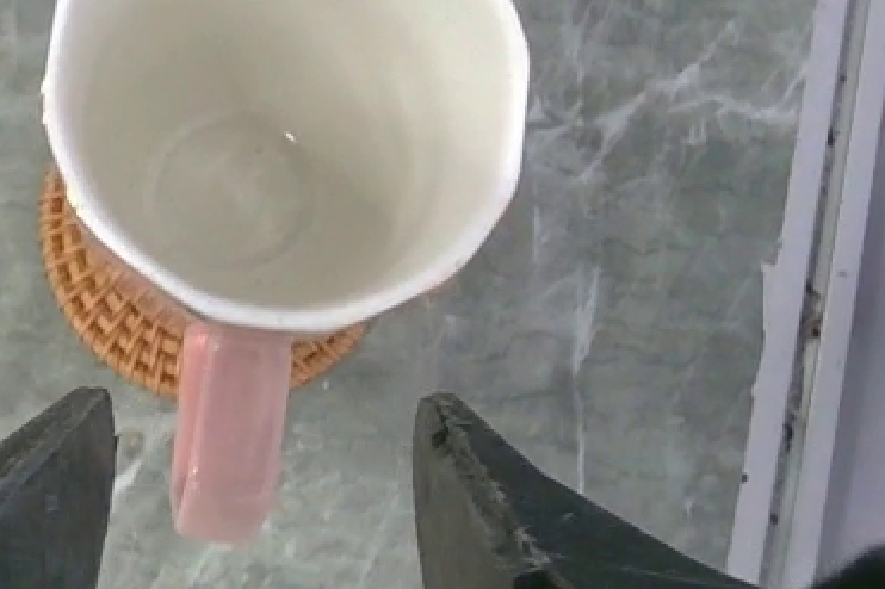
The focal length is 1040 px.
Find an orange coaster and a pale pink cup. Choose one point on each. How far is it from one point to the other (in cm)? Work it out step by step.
Orange coaster: at (125, 330), depth ≈ 27.5 cm
Pale pink cup: at (203, 149), depth ≈ 28.2 cm
Difference in the image plane ≈ 5.3 cm
Depth difference = 28.2 - 27.5 = 0.7 cm
Distance = √(difference in the image plane² + depth difference²) = √(5.3² + 0.7²) = 5.3 cm
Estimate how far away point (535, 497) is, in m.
0.100
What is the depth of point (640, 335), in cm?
30.6
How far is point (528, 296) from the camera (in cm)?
30.1
